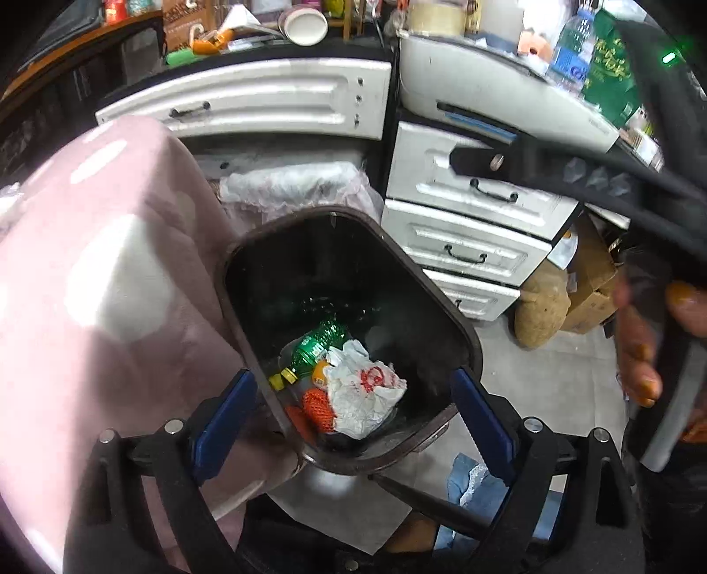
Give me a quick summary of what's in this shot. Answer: A gripper's view down into a dark bin holding a green bottle, a crumpled white bag and some other bits, with a pink white-dotted cloth on the left and white drawers behind.
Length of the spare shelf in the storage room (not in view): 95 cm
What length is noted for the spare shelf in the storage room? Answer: The spare shelf is noted as 95 cm long.
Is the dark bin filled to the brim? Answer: No, there are only a few items at the bottom of it.
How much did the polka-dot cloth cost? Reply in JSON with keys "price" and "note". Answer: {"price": null, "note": "can't tell the price from a photo"}
What's the length of the vector from the dark brown trash bin located at [469, 335] to the green plastic bottle located at [321, 345]? Report lengths in cm. Roughly is fine. Answer: around 31 cm
Is the green plastic bottle located at [321, 345] nearer to the camera than the dark brown trash bin located at [469, 335], or the other way round? Answer: the dark brown trash bin
